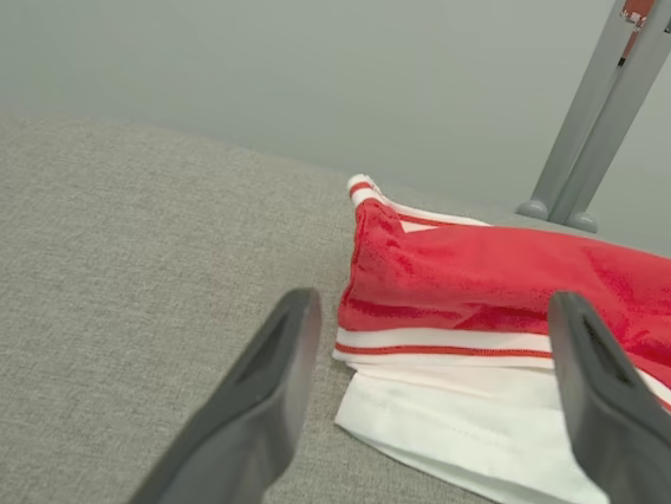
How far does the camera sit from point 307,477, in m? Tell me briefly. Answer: Roughly 0.198 metres.
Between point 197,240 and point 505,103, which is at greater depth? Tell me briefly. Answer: Point 505,103 is farther.
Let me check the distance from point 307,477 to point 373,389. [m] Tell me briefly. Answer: That's roughly 0.039 metres.
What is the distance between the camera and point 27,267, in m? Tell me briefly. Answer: Point 27,267 sits about 0.265 metres away.
